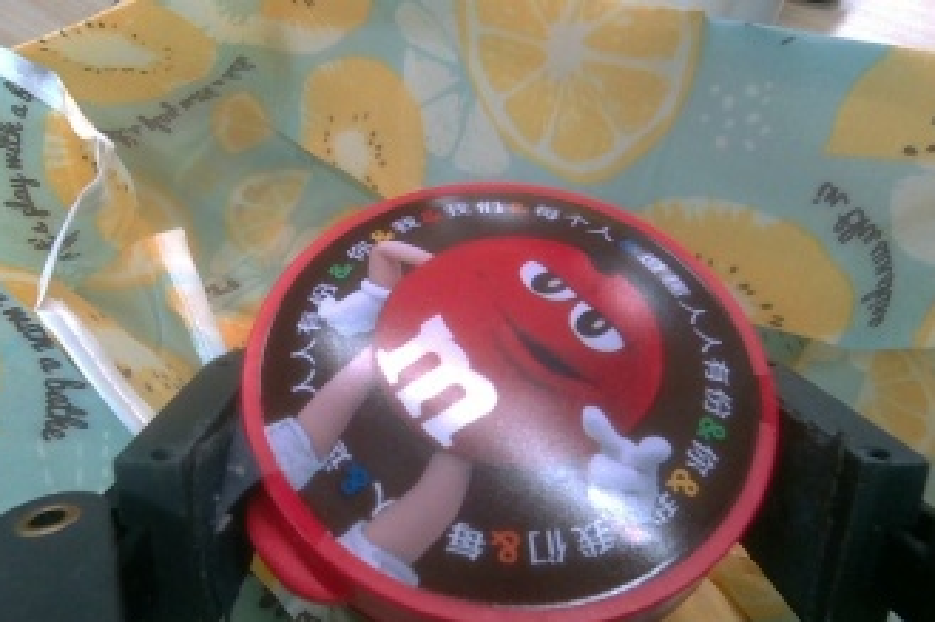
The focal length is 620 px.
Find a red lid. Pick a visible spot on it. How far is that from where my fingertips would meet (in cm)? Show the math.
Where the fingertips would meet: pixel (479, 377), depth ≈ 11.2 cm
Red lid: pixel (510, 404), depth ≈ 7.1 cm
Ahead = object depth - fingertip depth = 7.1 - 11.2 = -4.1 cm
Right of the fingertips ≈ 0.0 cm
Down from the fingertips ≈ 0.1 cm
Distance = √(ahead² + right² + down²) = √((-4.1)² + 0.0² + 0.1²) = 4.1 cm
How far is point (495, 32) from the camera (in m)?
0.119
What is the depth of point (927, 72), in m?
0.088
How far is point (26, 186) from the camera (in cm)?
14.2
